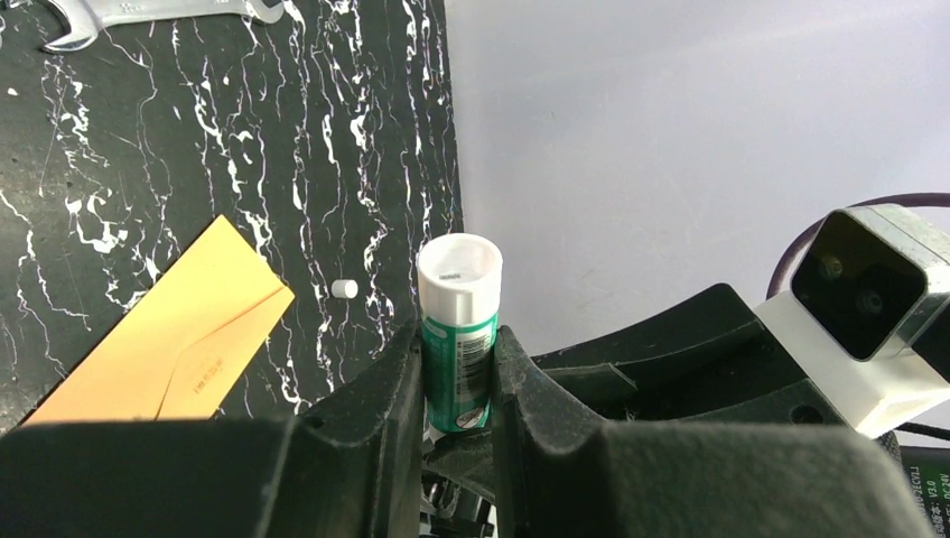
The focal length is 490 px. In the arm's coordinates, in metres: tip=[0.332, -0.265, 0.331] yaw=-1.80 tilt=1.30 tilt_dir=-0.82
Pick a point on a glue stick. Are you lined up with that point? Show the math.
Glue stick: pixel (459, 258)
Spot straight below the gripper: (4, 315)
Offset right in the image: about -0.033 m (measured in the arm's xy plane; from this camera angle, the point appears right of the landing spot)
Offset up in the image: about 0.019 m
Image right, in the arm's axes = (cos(yaw), sin(yaw)) = (cos(-1.80), sin(-1.80)) = (-0.227, -0.974)
Image up, in the arm's axes = (-sin(yaw), cos(yaw)) = (0.974, -0.227)
Move = offset right * image right + offset up * image up = -0.033 * (-0.227, -0.974) + 0.019 * (0.974, -0.227) = (0.026, 0.028) m
New position = tip + move = (0.332, -0.265) + (0.026, 0.028) = (0.358, -0.237) m
Distance to move = sqrt(0.026^2 + 0.028^2) = 0.038 m
Lined up (within 0.02 m)? 0.038 >= 0.02, so no
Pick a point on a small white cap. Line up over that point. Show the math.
Small white cap: pixel (344, 288)
Spot straight below the gripper: (4, 315)
Offset right in the image: about 0.280 m
Offset up in the image: about 0.022 m
Image right, in the arm's axes = (cos(yaw), sin(yaw)) = (cos(-1.80), sin(-1.80)) = (-0.227, -0.974)
Image up, in the arm's axes = (-sin(yaw), cos(yaw)) = (0.974, -0.227)
Move = offset right * image right + offset up * image up = 0.280 * (-0.227, -0.974) + 0.022 * (0.974, -0.227) = (-0.042, -0.278) m
New position = tip + move = (0.332, -0.265) + (-0.042, -0.278) = (0.290, -0.543) m
Distance to move = sqrt((-0.042)^2 + (-0.278)^2) = 0.281 m
Lined up before the move (within 0.02 m)? 0.281 >= 0.02, so no
